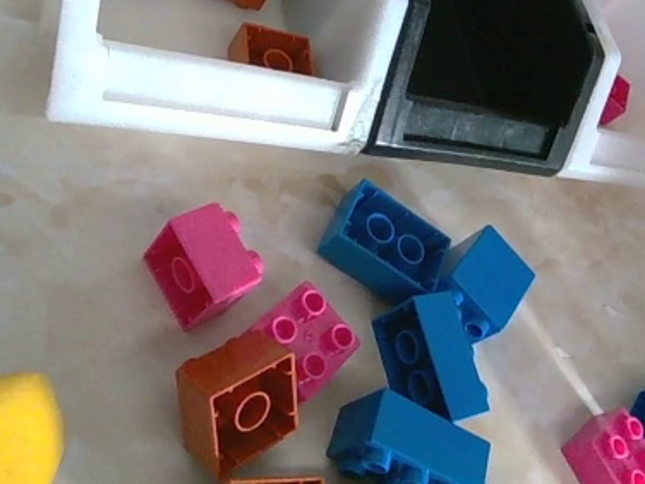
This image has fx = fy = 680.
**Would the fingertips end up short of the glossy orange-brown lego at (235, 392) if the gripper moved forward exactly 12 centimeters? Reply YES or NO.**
NO

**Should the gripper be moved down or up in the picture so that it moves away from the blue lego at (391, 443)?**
up

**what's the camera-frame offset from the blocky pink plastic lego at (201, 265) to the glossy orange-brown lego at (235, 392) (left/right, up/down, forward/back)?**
right 1.3 centimeters, down 3.8 centimeters and back 0.8 centimeters

